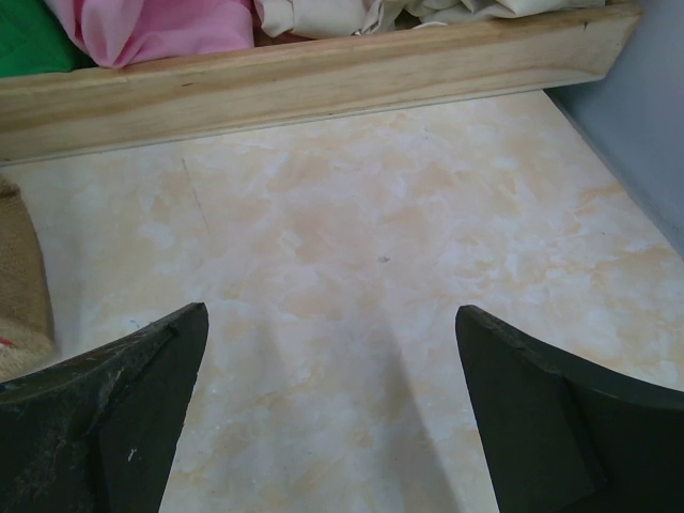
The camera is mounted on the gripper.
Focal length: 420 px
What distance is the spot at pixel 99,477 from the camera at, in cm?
Somewhere near 8.3 centimetres.
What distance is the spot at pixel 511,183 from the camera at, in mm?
271 millimetres.
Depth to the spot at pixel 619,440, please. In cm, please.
It's 6.5 centimetres away.
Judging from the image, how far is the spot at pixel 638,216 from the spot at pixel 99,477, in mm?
That's roughly 299 millimetres.
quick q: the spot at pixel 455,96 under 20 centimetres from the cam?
No.
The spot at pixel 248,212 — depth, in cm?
Around 25.6 centimetres.
